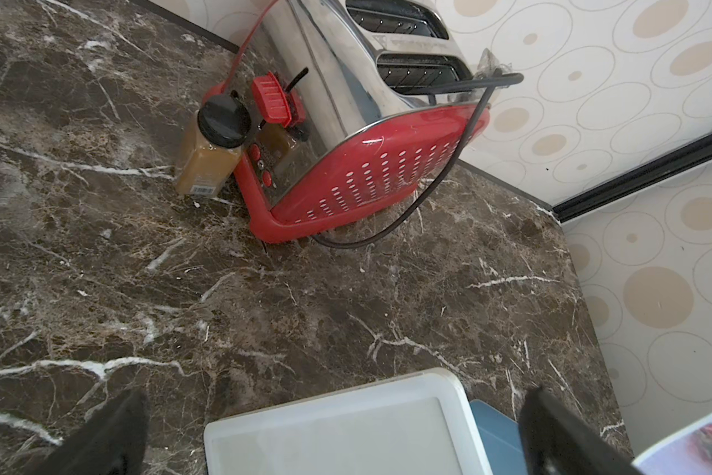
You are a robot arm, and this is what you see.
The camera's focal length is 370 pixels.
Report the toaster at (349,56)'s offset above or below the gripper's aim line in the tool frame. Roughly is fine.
0.05 meters up

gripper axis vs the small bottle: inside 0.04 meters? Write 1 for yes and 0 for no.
0

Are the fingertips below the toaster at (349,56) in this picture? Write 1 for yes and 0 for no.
1

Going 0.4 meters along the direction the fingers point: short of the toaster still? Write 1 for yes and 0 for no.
0

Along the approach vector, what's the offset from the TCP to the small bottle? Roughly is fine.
0.23 meters

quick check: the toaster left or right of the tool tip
Right

